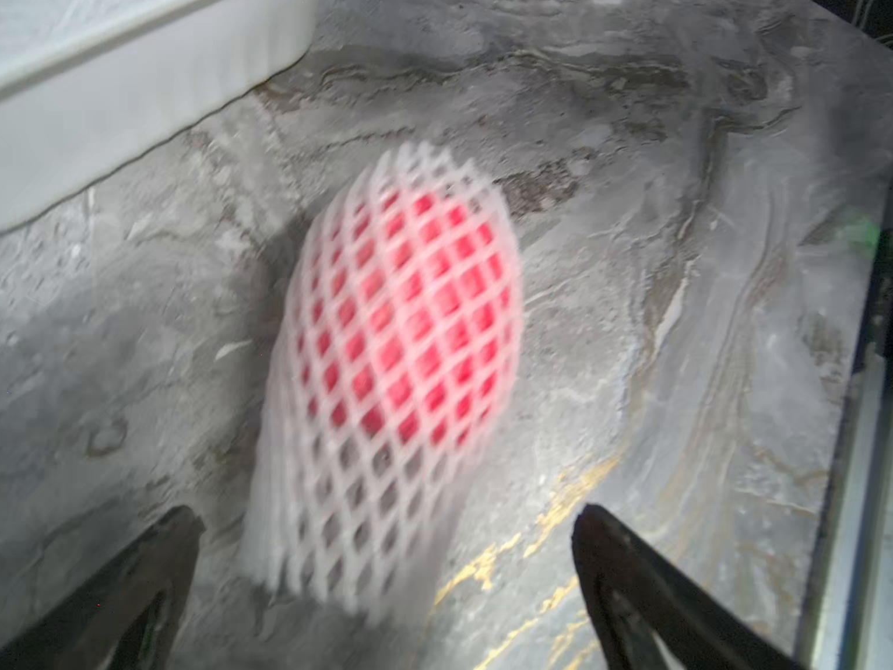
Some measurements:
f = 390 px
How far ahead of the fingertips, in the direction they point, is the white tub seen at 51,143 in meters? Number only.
0.092
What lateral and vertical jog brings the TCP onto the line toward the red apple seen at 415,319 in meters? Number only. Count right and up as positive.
[0.007, 0.034]
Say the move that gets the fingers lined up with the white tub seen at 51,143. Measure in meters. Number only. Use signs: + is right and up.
[-0.124, 0.075]
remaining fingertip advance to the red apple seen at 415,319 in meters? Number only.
0.039
